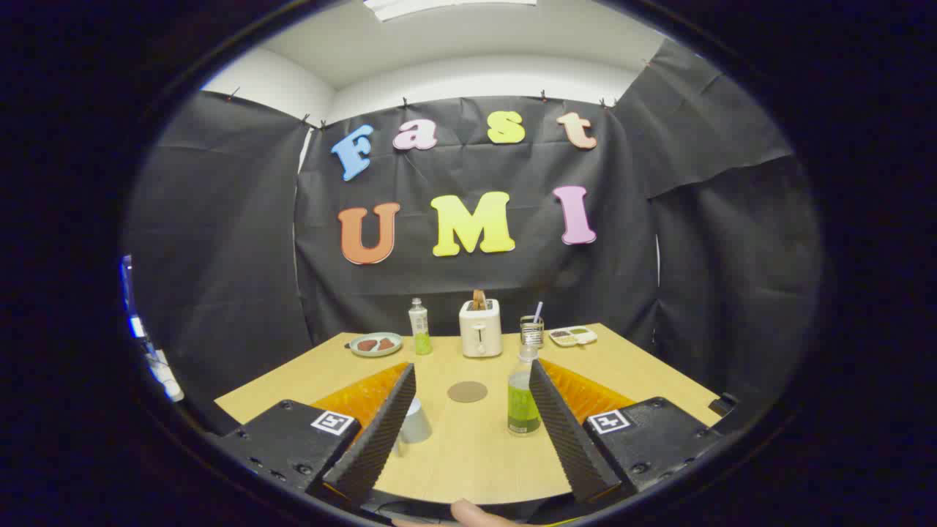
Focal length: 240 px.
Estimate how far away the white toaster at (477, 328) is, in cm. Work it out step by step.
Real span ≈ 11.8 cm
Endpoints: (460, 330), (500, 327)
Apparent span = √((500 - 460)² + (330 - 327)²) = 40 px
Distance = focal length · real span / apparent span = 240 · 11.8 / 40 = 70.8 cm
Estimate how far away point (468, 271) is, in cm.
95.9
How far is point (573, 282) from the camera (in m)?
0.923
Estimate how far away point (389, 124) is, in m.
1.026
